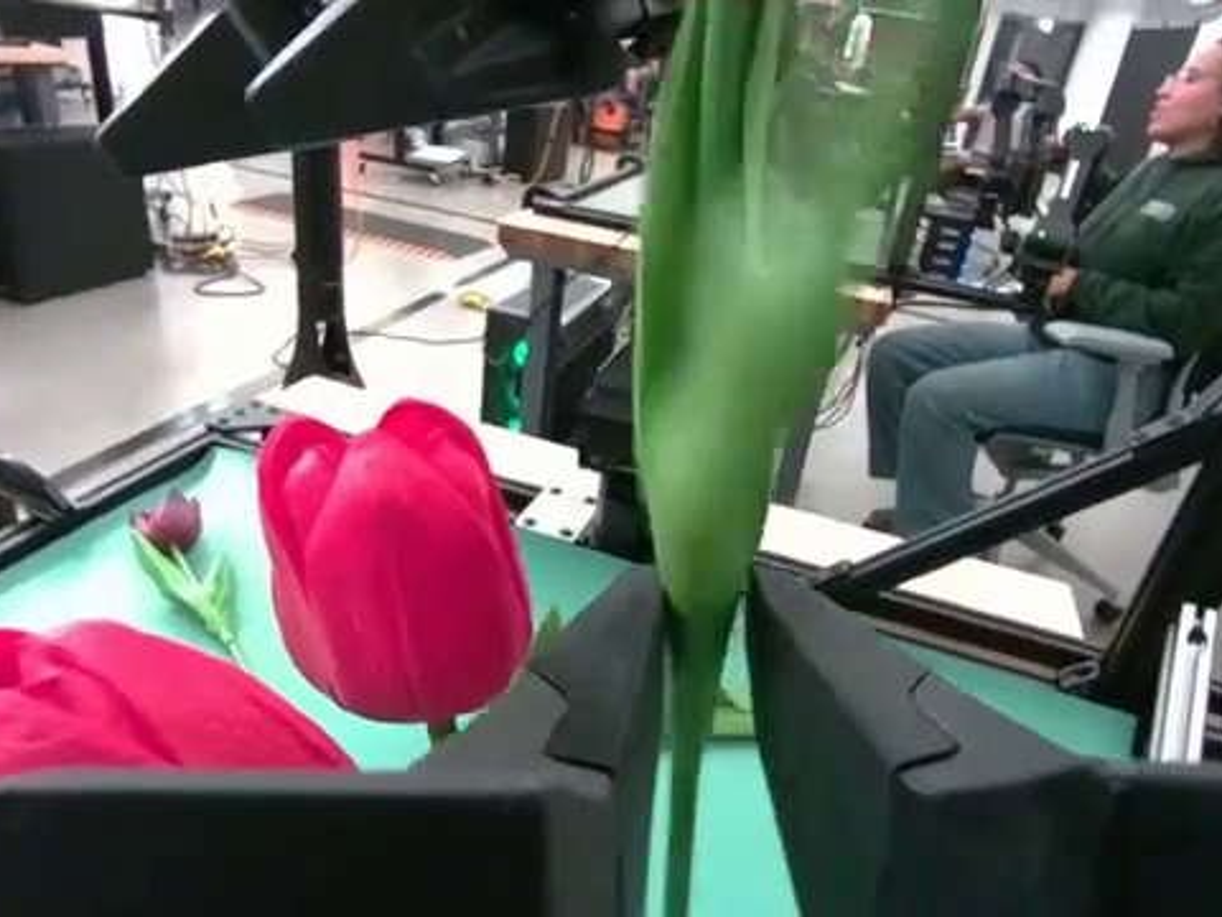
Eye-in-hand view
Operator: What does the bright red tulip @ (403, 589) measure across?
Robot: To fit around the bright red tulip @ (403, 589), the fingers should spread 31 mm.
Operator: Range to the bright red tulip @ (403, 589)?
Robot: The scene depth at the bright red tulip @ (403, 589) is 99 mm.
